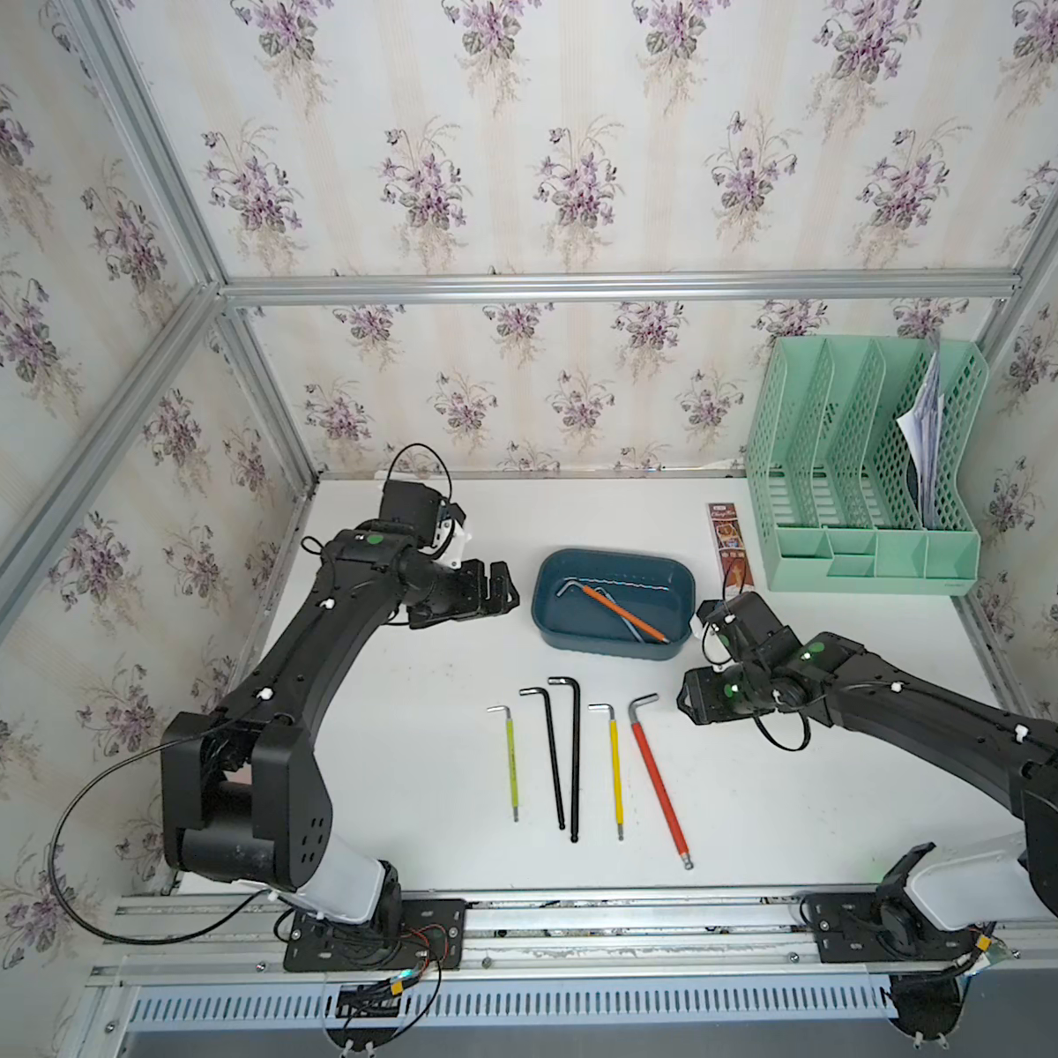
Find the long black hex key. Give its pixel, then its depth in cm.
(577, 685), 94.5 cm
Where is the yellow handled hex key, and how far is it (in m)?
(614, 736), 0.902 m
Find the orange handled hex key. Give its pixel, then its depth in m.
(588, 589), 1.050 m
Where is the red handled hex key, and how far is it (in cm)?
(660, 794), 84.8 cm
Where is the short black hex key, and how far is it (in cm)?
(542, 691), 94.5 cm
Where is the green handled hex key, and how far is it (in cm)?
(510, 723), 91.6 cm
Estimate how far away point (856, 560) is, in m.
1.037
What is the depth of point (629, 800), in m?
0.846
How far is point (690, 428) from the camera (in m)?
1.216
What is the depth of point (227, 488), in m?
1.033
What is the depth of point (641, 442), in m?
1.238
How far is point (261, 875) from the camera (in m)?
0.438
